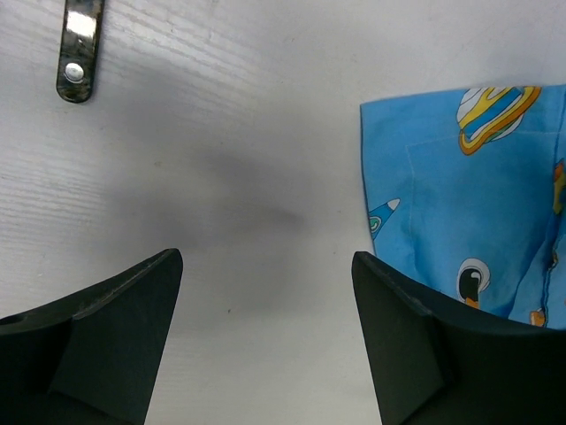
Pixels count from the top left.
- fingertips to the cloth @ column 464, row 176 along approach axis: 7.7 cm.
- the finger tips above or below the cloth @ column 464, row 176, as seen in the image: Below.
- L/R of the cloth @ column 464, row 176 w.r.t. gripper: Right.
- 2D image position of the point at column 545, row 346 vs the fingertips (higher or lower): Lower.
